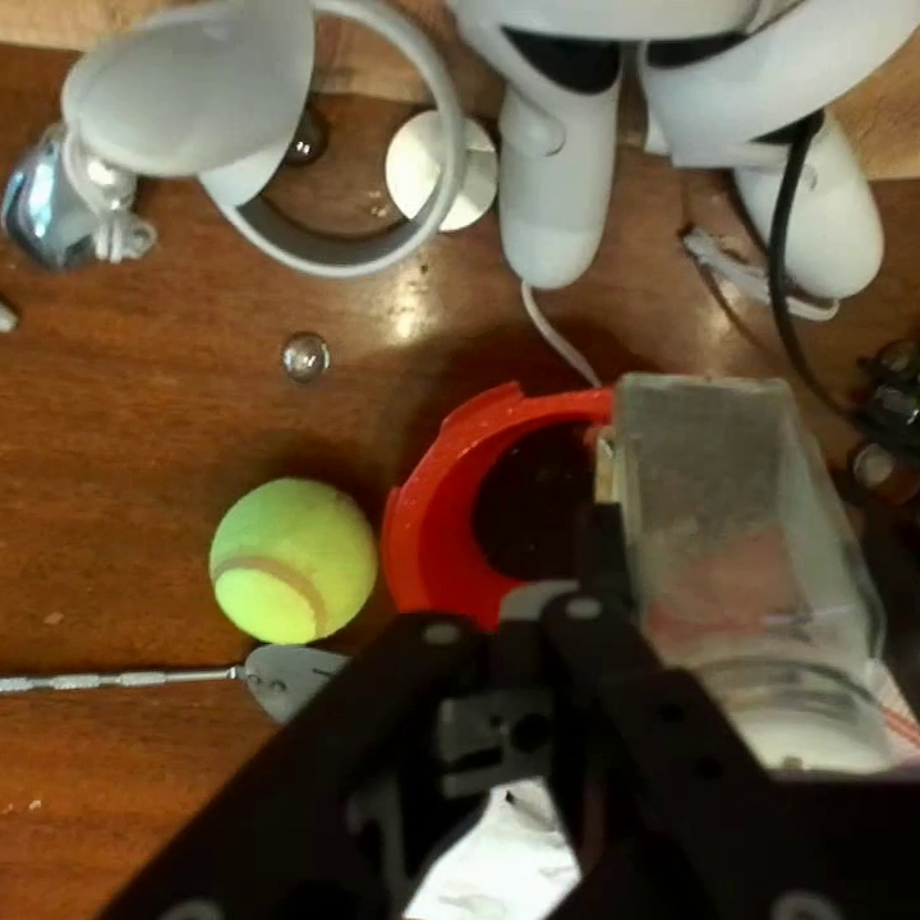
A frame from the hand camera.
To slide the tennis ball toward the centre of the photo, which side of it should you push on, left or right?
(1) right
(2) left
2
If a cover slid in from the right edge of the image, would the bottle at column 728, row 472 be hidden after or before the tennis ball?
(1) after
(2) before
2
